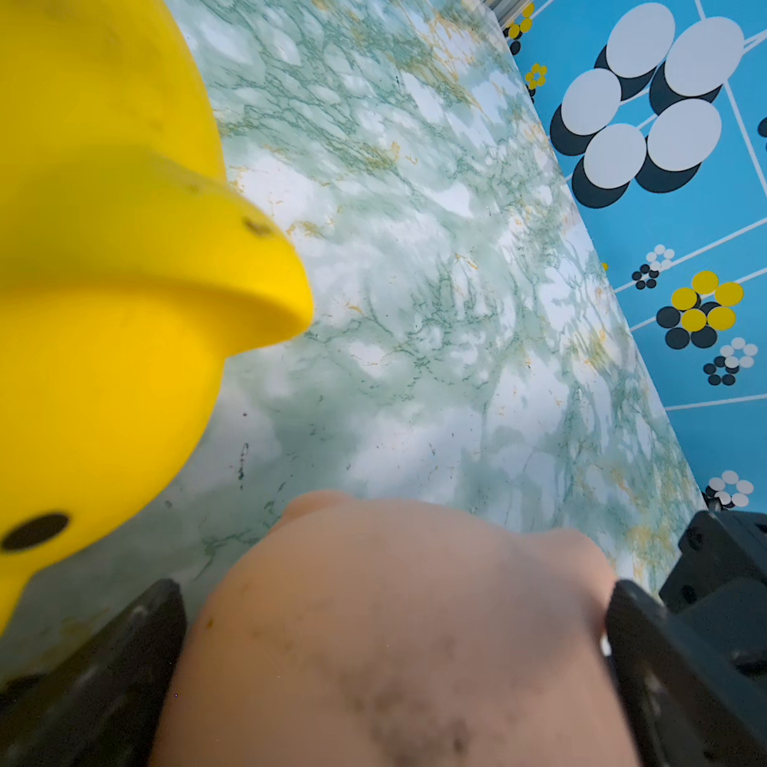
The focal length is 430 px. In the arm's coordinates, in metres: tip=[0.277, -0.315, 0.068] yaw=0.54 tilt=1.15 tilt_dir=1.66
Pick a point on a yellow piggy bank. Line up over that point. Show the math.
Yellow piggy bank: at (18, 275)
Where the gripper would land: (386, 604)
Gap right in the picture ≈ -0.079 m
Gap up in the picture ≈ 0.032 m
Picture right, in the arm's axes = (cos(yaw), sin(yaw)) = (cos(0.54), sin(0.54)) = (0.858, 0.514)
Picture up, in the arm's axes = (-sin(yaw), cos(yaw)) = (-0.514, 0.858)
Move = gap right × picture right + gap up × picture up = -0.079 × (0.858, 0.514) + 0.032 × (-0.514, 0.858) = (-0.084, -0.013) m
Goal = tip + move = (0.277, -0.315) + (-0.084, -0.013) = (0.193, -0.328) m
Length of the move = √((-0.084)² + (-0.013)²) = 0.085 m
Already lined up (within 0.02 m)? 0.085 ≥ 0.02, so no
